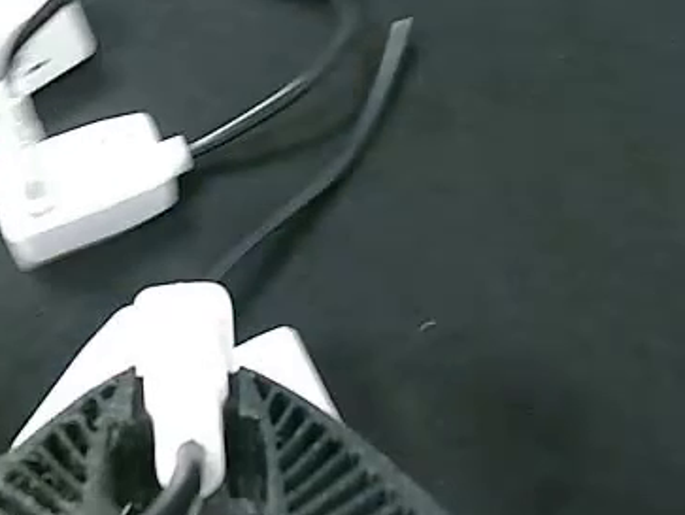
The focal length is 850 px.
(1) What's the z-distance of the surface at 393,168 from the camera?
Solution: 26.5 cm
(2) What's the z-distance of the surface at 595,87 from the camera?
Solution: 28.0 cm
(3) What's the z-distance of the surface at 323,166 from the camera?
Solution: 26.6 cm
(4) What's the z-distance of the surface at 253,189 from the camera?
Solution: 26.2 cm
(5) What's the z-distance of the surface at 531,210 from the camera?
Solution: 25.6 cm
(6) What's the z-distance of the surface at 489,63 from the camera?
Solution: 28.7 cm
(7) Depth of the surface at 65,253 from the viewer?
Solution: 25.0 cm
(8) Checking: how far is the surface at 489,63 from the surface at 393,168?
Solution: 5.2 cm
